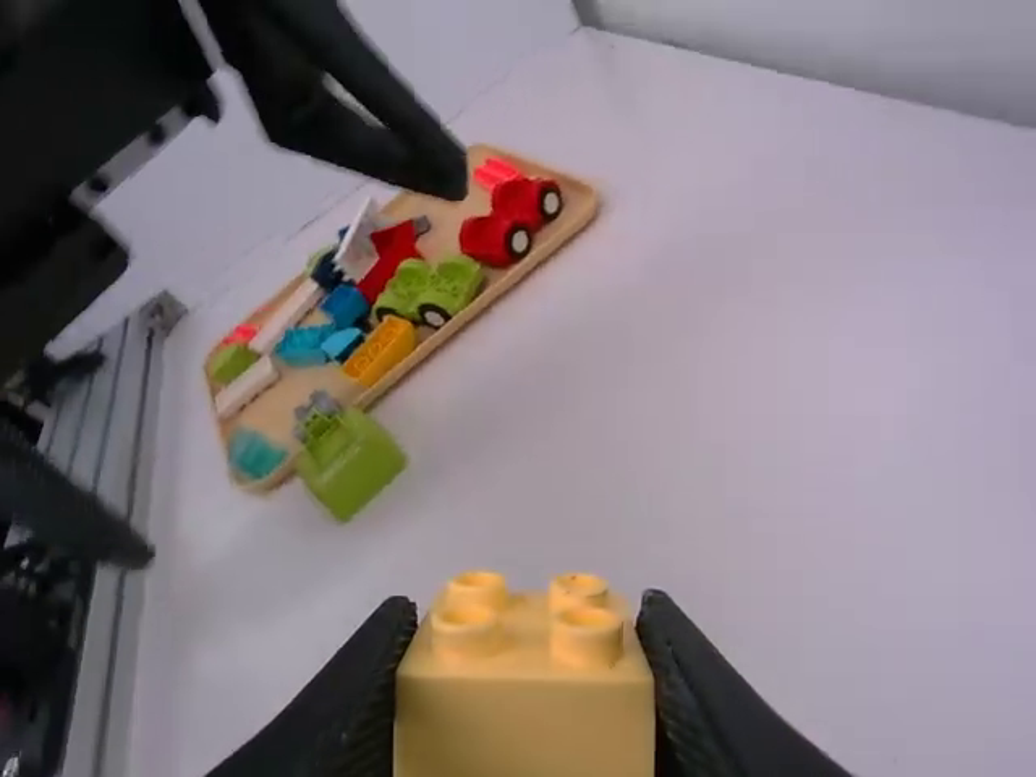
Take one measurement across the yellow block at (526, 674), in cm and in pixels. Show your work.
Actual size ~ 3.0 cm
Edge pixels: (397, 674), (649, 674)
Size in pixels = 649 - 397 = 252 px
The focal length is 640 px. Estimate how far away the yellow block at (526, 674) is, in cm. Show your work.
Distance = focal length * actual size / size in pixels = 640 * 3.0 / 252 = 7.6 cm
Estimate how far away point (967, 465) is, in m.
0.273
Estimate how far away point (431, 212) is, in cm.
65.6
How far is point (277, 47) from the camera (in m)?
0.156
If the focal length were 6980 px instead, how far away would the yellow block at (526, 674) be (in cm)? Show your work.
Distance = focal length * actual size / size in pixels = 6980 * 3.0 / 252 = 83.1 cm
